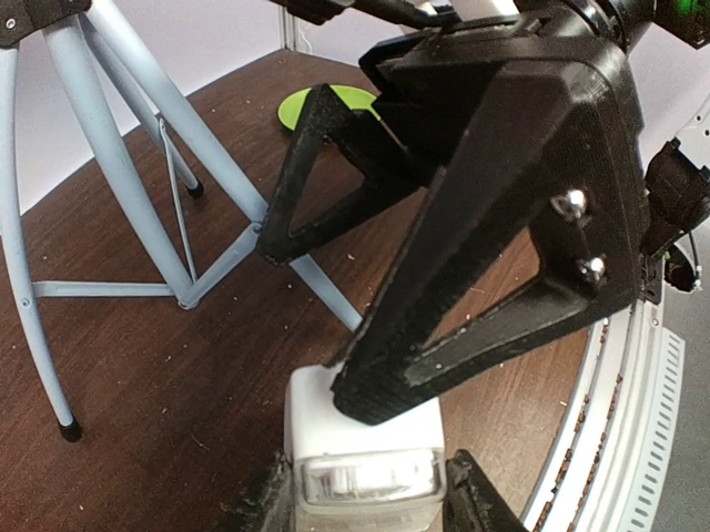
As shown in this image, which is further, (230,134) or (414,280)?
(230,134)

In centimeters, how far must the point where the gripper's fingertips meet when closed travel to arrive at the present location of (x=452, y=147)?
11.2

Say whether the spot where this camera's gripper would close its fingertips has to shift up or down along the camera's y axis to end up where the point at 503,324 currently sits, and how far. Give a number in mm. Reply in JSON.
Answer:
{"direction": "up", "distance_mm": 42}

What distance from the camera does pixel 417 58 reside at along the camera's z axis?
9.1 centimetres

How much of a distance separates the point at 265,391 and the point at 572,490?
0.881 feet

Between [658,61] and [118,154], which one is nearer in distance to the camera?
[118,154]

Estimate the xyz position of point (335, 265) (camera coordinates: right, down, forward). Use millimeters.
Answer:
(-28, -12, 362)

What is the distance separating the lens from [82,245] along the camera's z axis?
0.363 m

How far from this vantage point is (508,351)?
82 millimetres

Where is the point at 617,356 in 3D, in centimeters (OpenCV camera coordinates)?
(25.5, 7.9, 31.3)

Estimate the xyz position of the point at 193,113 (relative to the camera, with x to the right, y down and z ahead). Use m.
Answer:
(-0.079, -0.076, 0.150)

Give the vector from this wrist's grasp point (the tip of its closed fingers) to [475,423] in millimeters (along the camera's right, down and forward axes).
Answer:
(88, 65, 185)

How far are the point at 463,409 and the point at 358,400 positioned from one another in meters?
0.236

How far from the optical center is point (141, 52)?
12.2cm

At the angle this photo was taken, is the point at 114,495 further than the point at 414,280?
Yes

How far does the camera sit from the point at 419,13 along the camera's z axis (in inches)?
3.57

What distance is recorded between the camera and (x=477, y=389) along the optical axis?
295 mm

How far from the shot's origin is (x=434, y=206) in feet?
0.215

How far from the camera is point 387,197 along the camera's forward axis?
17.4 centimetres

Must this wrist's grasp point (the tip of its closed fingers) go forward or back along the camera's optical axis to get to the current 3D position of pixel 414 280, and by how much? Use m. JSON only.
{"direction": "back", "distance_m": 0.026}

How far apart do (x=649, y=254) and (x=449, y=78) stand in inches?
17.32

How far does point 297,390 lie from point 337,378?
1.7cm

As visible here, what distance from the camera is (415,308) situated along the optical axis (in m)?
0.067

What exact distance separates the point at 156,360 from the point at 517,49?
13.30 inches

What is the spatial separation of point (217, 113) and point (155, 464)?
503 millimetres

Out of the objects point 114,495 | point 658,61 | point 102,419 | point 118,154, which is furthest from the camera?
point 658,61

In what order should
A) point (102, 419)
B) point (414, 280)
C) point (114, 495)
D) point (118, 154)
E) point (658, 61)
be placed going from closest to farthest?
1. point (414, 280)
2. point (118, 154)
3. point (114, 495)
4. point (102, 419)
5. point (658, 61)
